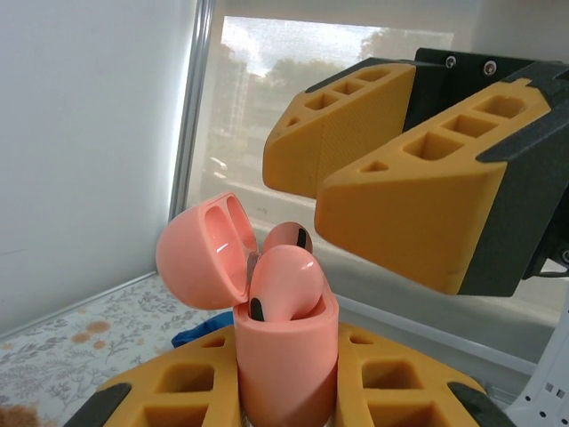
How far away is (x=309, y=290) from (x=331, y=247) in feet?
2.612

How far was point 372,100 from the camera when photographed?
11.5 centimetres

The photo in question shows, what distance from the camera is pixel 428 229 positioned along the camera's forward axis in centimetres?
7.7

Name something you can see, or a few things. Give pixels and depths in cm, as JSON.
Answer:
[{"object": "charging case", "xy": [286, 365], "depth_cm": 6.2}]

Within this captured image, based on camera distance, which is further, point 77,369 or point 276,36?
point 276,36

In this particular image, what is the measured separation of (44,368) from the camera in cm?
54.0

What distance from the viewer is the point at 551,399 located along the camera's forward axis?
372 millimetres

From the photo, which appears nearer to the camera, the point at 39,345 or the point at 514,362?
the point at 39,345

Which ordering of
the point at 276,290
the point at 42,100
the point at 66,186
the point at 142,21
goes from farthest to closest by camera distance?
the point at 142,21 → the point at 66,186 → the point at 42,100 → the point at 276,290

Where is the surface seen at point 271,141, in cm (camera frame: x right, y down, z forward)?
(-0.3, -2.1, 10.3)

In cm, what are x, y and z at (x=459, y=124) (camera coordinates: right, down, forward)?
(4.5, -2.2, 8.8)

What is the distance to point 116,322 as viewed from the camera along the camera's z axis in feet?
2.247

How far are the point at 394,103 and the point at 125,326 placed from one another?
70.6cm

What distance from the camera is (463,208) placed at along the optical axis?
7.3 centimetres

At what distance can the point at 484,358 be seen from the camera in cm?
74.0

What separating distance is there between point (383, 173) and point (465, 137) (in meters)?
0.022

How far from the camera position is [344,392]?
6.0 cm

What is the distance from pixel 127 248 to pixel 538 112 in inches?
35.11
